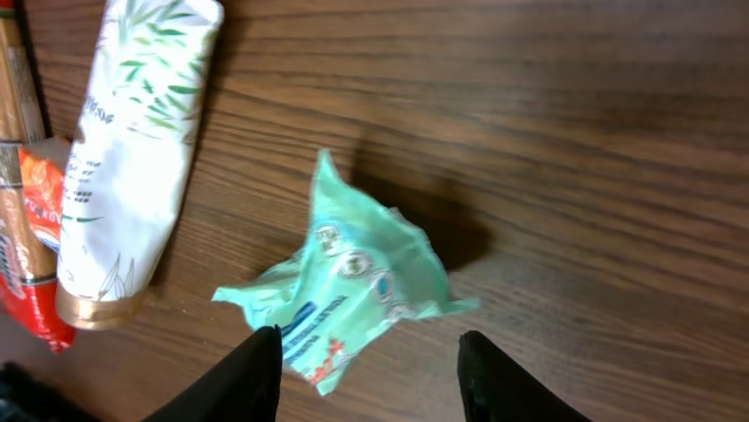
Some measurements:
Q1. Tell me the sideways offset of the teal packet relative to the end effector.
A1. left by 0.3 cm

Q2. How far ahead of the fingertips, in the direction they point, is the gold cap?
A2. roughly 10.6 cm

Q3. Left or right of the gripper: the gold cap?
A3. left

